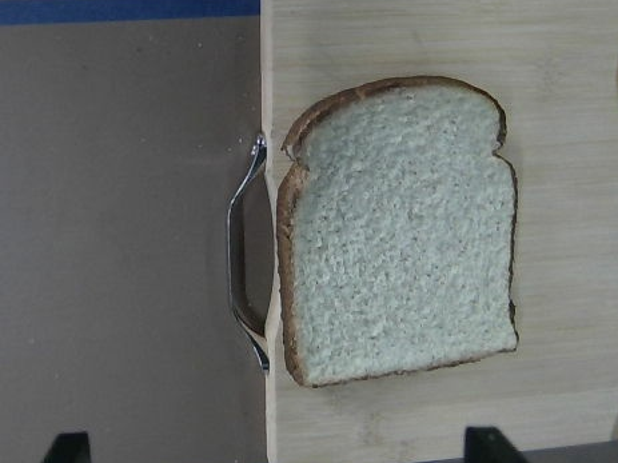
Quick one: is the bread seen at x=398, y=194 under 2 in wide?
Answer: no
